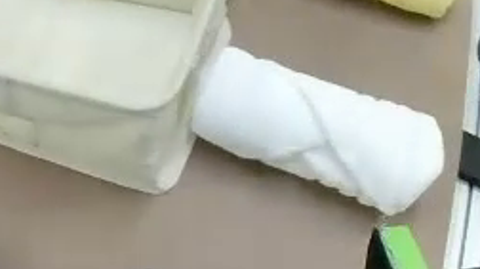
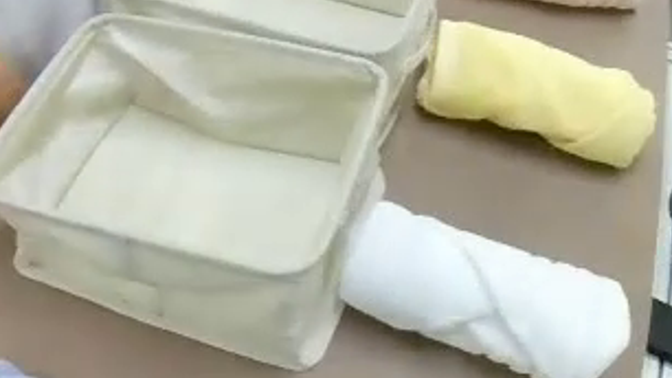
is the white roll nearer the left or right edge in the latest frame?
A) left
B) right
B

